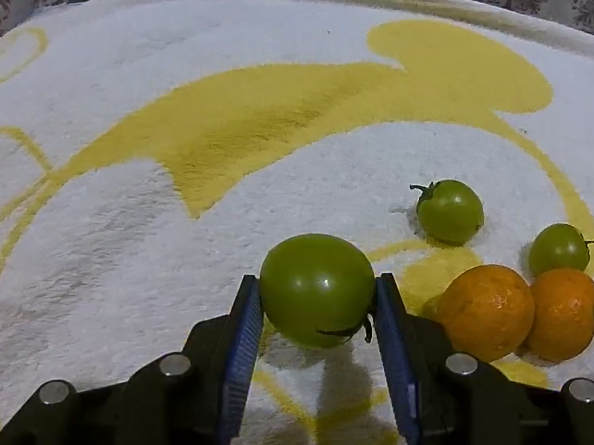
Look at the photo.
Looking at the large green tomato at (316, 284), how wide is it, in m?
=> 0.031 metres.
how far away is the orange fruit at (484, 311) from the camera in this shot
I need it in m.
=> 0.129 metres.
